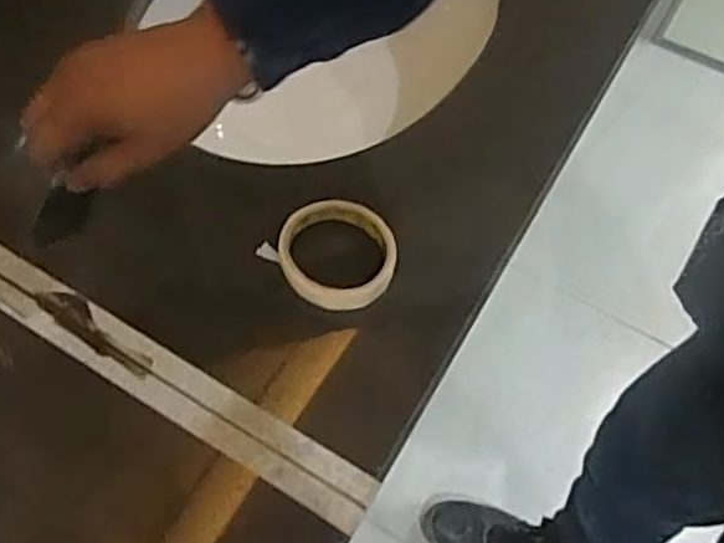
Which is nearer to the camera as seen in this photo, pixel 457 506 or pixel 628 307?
pixel 457 506

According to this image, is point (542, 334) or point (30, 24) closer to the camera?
point (30, 24)

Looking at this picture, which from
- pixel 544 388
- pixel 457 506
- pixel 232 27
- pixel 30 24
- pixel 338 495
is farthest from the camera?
pixel 544 388

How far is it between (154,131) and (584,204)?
125.3 centimetres

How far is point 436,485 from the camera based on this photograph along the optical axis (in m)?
1.290

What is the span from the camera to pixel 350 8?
0.399 meters

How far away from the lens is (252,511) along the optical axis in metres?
0.635

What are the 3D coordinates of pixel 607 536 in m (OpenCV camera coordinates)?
(0.315, 0.340, 0.942)

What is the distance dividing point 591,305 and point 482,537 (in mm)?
524

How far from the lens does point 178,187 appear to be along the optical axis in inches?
22.74

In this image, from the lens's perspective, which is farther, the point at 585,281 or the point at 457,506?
the point at 585,281

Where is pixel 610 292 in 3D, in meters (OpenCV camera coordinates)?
(0.502, 0.042, 1.473)

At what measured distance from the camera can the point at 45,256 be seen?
547mm

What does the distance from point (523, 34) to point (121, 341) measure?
1.809ft

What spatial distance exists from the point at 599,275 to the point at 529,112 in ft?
2.905

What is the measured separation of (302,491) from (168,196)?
0.259 meters

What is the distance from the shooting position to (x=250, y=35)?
390 millimetres

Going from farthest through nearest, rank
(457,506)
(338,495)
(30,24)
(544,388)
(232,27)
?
(544,388), (457,506), (30,24), (338,495), (232,27)

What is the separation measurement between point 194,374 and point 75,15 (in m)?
0.473

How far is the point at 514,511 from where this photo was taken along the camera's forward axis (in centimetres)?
124.9

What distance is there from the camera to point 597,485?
2.981ft

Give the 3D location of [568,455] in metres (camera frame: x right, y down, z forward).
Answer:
(0.371, 0.332, 1.317)

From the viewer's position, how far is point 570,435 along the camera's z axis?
4.394 feet
